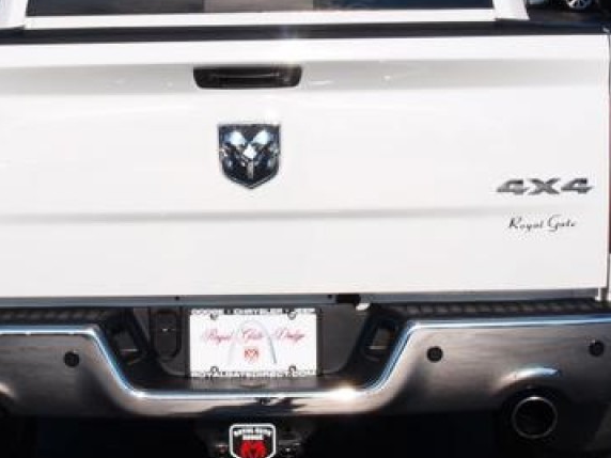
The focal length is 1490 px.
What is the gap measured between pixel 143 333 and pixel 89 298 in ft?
0.57

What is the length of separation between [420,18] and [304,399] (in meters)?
1.60

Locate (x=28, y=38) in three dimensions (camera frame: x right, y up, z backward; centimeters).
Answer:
(-73, 50, -389)

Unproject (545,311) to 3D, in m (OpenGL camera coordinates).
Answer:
(0.61, -0.21, -3.82)

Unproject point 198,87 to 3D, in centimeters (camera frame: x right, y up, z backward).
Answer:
(-27, 36, -375)

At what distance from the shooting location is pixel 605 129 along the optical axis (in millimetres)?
3775

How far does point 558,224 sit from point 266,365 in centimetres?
83

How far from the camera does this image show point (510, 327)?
12.3 feet

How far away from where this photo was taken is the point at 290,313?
3.86 m

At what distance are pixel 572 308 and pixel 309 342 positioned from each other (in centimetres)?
68

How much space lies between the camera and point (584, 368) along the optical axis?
382 cm

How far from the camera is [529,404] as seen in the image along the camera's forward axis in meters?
3.91

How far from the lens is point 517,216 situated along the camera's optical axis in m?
3.79

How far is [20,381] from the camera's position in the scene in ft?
12.4

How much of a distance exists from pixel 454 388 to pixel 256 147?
0.79 m

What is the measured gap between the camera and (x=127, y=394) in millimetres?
3778

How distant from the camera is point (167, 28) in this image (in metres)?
4.46

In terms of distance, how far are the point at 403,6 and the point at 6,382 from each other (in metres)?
1.91
